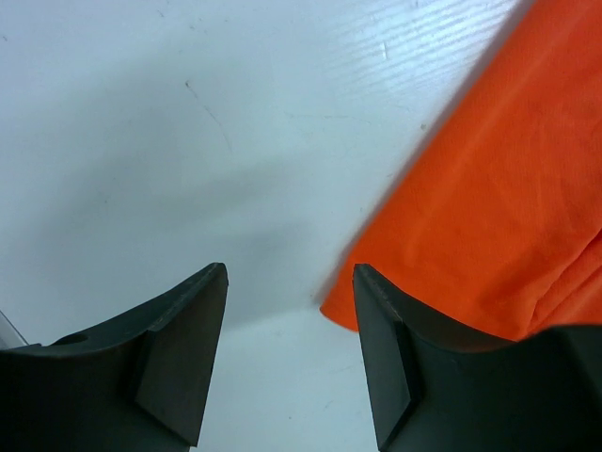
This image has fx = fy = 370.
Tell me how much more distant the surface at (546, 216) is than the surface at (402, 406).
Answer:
12.5 centimetres
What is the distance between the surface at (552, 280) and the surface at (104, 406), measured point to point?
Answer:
23.8 centimetres
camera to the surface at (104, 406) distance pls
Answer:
6.2 centimetres
